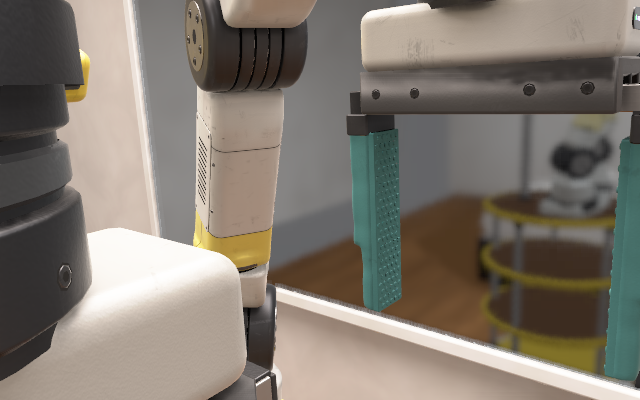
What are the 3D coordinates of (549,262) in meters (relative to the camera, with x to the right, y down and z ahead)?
(0.532, 0.145, 1.233)

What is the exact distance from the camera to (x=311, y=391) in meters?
1.959

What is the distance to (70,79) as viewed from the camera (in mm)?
74

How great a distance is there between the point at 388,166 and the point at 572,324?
1.134 metres

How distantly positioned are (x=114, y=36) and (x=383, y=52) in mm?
2379

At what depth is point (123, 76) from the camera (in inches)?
92.51

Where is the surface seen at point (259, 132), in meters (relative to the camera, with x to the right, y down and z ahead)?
(-0.062, -0.069, 0.545)

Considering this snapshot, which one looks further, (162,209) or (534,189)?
(162,209)

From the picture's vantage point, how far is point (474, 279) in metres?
1.366

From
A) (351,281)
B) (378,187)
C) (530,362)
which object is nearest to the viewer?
(378,187)

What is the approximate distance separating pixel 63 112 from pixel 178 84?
2028 mm

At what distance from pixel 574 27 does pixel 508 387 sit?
1.433m

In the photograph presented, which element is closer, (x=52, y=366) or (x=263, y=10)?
(x=52, y=366)

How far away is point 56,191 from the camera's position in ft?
0.259

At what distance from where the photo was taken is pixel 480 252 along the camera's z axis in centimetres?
134.0

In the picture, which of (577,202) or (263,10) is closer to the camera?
(263,10)

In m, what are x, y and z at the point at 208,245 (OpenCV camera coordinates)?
(-0.128, 0.052, 0.611)

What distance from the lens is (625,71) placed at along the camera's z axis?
19.3 cm

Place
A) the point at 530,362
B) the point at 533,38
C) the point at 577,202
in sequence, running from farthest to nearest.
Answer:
the point at 530,362 → the point at 577,202 → the point at 533,38

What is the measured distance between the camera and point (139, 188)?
245.0cm

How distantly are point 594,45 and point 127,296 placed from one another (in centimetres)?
17.7

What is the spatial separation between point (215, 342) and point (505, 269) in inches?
51.35

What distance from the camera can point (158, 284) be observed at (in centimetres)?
9.2
